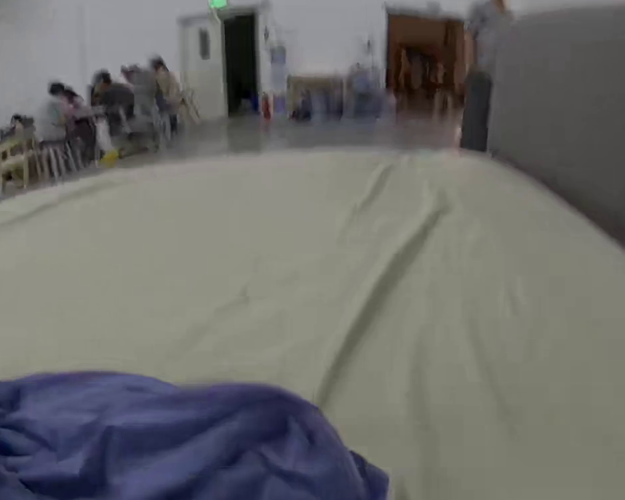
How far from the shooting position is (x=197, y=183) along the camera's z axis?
882 mm

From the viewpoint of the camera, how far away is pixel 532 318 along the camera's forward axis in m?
0.358

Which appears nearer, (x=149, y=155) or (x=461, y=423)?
(x=461, y=423)

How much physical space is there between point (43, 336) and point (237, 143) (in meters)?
4.026

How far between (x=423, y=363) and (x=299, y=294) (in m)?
0.167

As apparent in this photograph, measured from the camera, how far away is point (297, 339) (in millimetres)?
355

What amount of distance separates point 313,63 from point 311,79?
0.571 m

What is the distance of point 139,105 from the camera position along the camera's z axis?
4229 millimetres

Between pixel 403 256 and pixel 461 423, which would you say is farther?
pixel 403 256

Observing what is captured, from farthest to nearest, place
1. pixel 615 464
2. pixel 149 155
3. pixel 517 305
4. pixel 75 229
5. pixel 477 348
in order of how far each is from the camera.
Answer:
pixel 149 155 > pixel 75 229 > pixel 517 305 > pixel 477 348 > pixel 615 464

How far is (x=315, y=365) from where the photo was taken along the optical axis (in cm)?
31.9

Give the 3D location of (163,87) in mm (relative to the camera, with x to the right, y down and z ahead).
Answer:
(-1978, -2226, 4653)

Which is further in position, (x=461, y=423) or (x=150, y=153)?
(x=150, y=153)

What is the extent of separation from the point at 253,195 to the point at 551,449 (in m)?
0.672

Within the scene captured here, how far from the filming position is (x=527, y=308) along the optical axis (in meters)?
0.376

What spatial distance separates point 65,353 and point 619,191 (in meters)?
0.906

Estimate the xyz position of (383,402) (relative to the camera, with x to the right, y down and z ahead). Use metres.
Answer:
(0.055, 0.119, 0.276)

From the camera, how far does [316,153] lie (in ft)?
3.473

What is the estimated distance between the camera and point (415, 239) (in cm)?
53.8

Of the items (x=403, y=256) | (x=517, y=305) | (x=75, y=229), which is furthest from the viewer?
(x=75, y=229)

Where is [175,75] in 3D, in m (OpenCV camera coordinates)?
(-2.005, -2.615, 5.108)

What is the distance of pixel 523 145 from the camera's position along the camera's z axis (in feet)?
3.161
